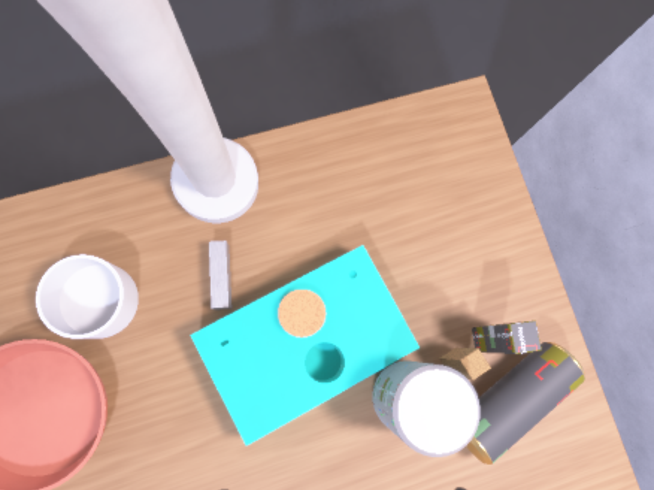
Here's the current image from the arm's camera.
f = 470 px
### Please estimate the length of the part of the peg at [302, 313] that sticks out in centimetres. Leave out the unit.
1

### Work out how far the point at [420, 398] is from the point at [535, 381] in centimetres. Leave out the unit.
14

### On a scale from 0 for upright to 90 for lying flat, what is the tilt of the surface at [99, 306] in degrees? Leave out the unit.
90

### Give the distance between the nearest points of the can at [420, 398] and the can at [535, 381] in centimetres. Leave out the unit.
1

